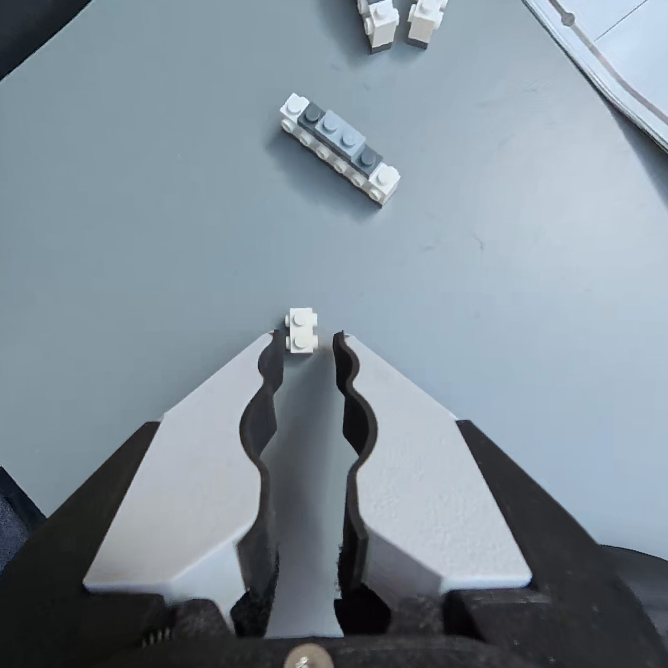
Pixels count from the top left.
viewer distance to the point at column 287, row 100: 0.158 m
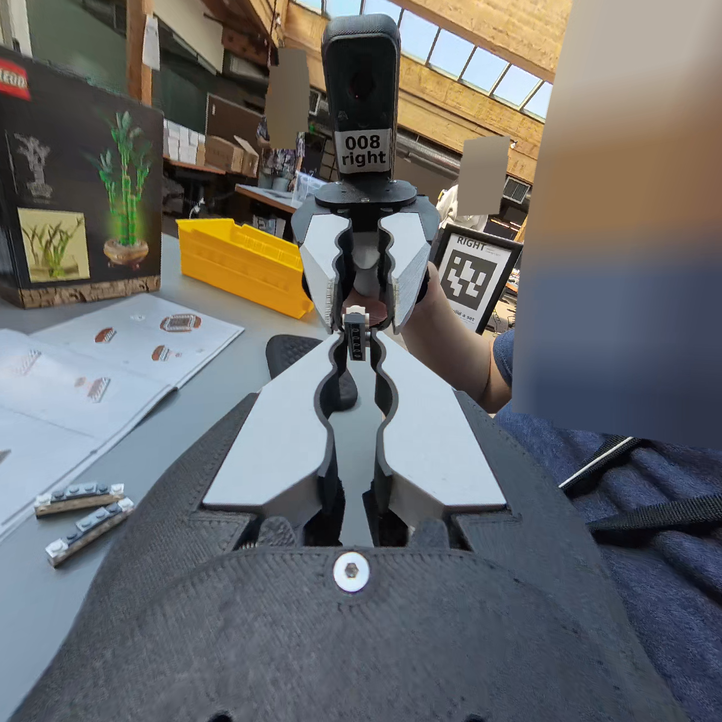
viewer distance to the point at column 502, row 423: 0.303 m
